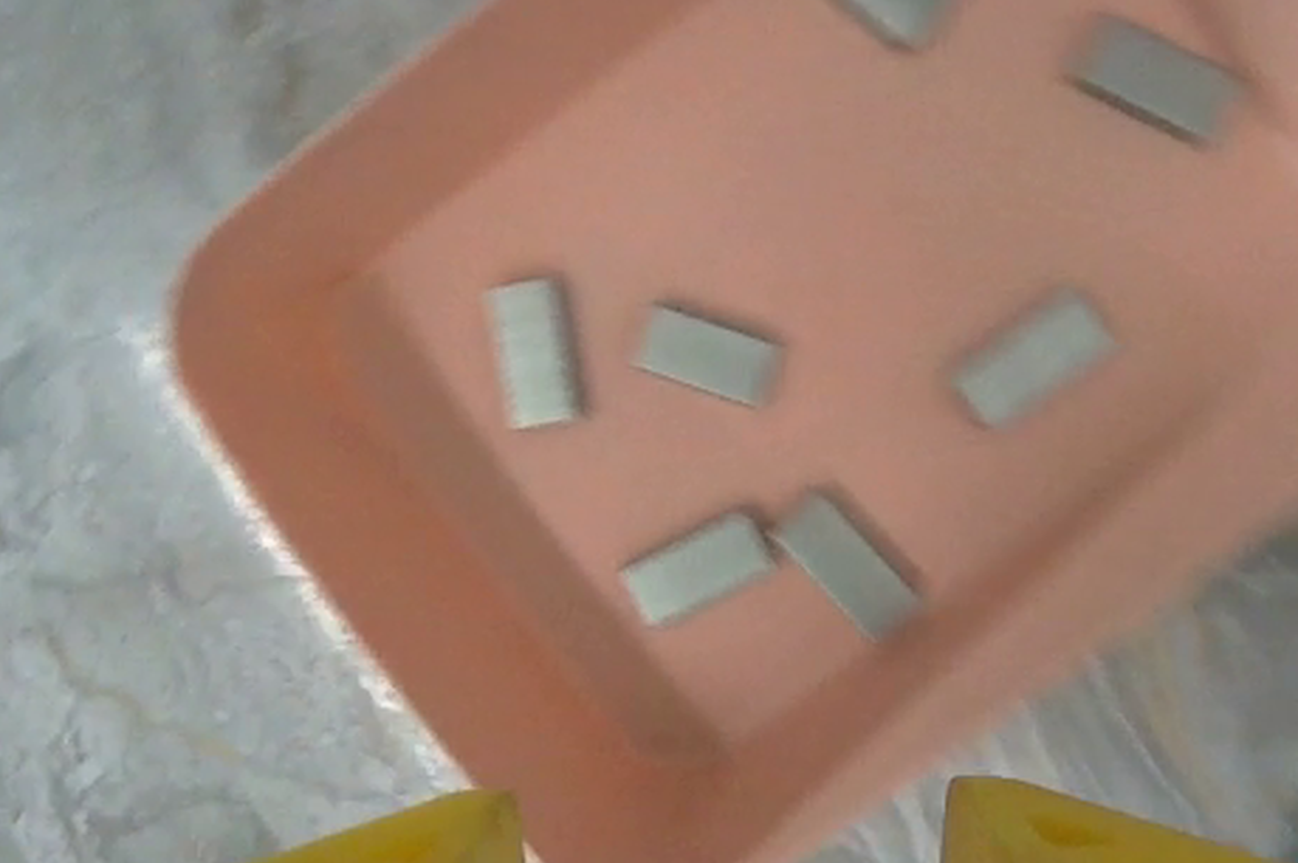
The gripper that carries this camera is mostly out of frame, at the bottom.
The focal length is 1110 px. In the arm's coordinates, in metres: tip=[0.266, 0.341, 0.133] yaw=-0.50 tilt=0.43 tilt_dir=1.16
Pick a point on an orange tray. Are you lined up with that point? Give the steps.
Orange tray: pixel (658, 122)
Where the gripper would land: (755, 595)
Error right in the picture ≈ -0.017 m
Error up in the picture ≈ 0.089 m
Picture right, in the arm's axes = (cos(yaw), sin(yaw)) = (cos(-0.50), sin(-0.50)) = (0.878, -0.479)
Picture up, in the arm's axes = (-sin(yaw), cos(yaw)) = (0.479, 0.878)
Move = error right * picture right + error up * picture up = -0.017 * (0.878, -0.479) + 0.089 * (0.479, 0.878) = (0.028, 0.086) m
Goal = tip + move = (0.266, 0.341) + (0.028, 0.086) = (0.294, 0.427) m
Length of the move = sqrt(0.028^2 + 0.086^2) = 0.090 m
Lined up (within 0.02 m)? 0.090 >= 0.02, so no
